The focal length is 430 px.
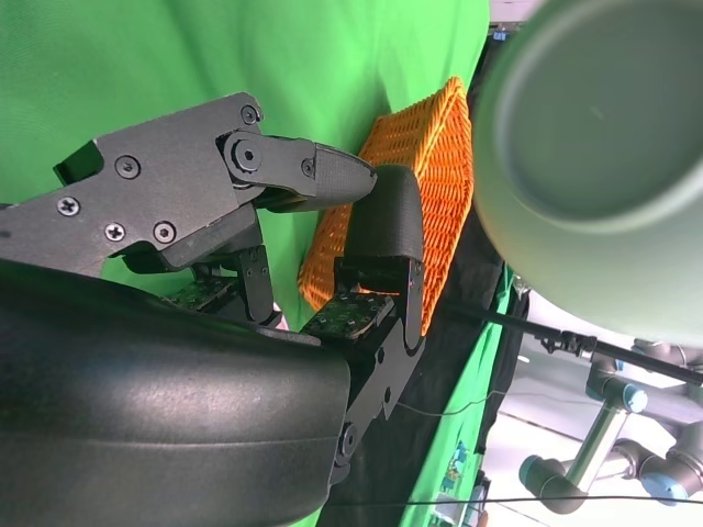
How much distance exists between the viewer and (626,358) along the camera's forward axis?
81.1 cm

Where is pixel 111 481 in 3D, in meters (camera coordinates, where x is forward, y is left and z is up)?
(0.062, 0.036, -0.032)

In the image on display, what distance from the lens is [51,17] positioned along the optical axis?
171 millimetres

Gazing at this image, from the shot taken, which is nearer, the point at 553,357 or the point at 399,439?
the point at 399,439

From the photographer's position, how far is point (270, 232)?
33.5cm

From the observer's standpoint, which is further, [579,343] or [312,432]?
[579,343]

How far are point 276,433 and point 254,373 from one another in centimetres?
1.3

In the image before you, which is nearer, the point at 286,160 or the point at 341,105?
the point at 286,160

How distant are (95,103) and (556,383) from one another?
1.67m

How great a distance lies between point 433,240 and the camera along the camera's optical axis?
0.52 meters

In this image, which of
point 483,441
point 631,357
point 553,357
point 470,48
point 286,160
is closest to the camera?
point 286,160

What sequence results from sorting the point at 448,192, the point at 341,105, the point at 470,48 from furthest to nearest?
the point at 470,48, the point at 448,192, the point at 341,105

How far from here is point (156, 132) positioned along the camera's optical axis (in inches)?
3.70

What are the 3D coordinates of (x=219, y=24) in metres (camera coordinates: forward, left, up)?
(0.247, 0.081, 0.140)

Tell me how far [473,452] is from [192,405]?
1.23 m

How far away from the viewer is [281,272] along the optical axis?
1.166 feet

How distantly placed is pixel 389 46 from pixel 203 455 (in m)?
0.46

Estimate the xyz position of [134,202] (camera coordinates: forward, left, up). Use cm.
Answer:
(9.1, 4.8, 1.3)

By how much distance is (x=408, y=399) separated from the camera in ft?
2.94

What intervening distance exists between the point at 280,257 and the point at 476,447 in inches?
41.63

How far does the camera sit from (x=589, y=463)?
1252mm

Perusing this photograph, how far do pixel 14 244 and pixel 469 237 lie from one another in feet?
3.28

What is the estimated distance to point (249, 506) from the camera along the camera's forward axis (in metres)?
0.08
